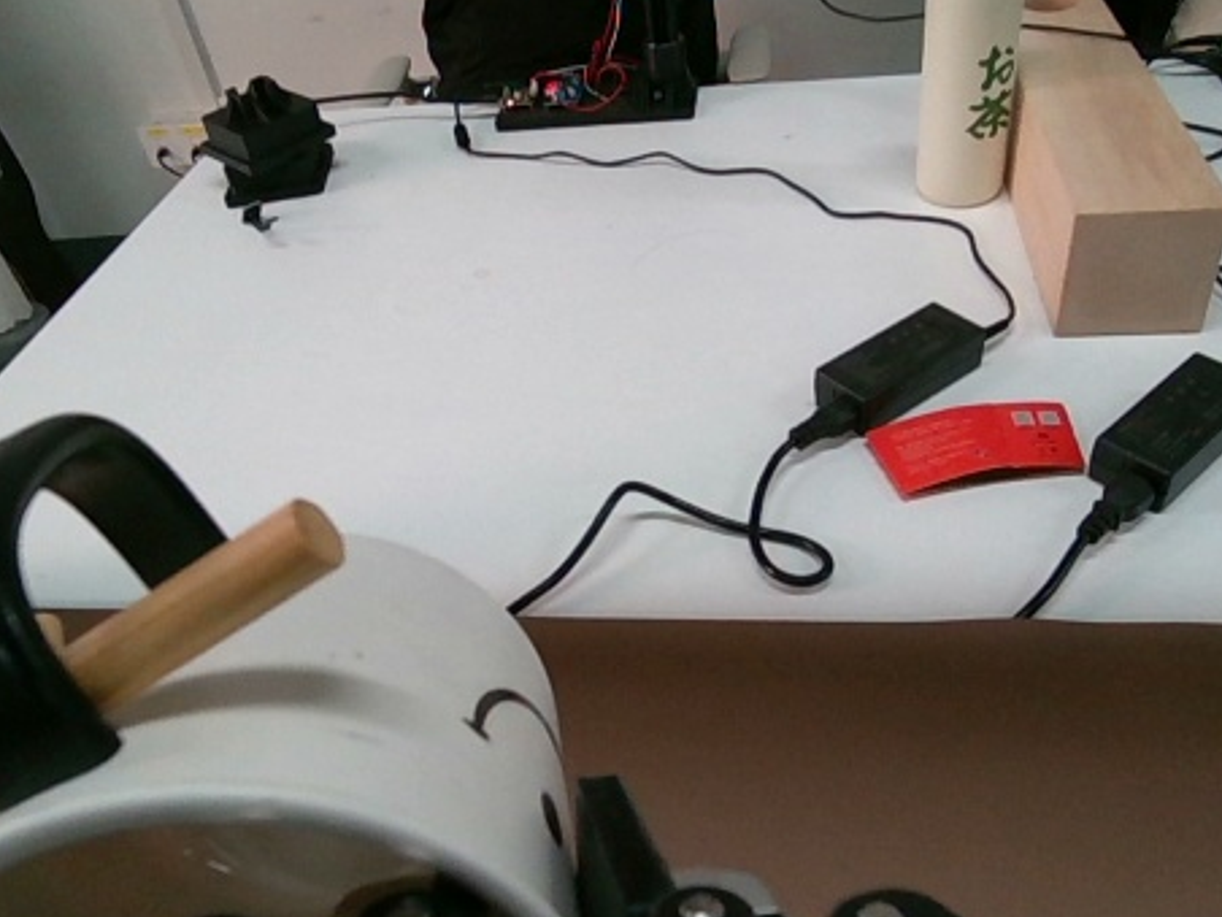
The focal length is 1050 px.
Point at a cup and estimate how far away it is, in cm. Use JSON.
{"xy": [974, 6], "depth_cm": 73.4}
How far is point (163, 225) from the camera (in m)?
0.947
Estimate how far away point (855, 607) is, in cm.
53.6
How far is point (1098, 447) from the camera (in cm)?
57.2
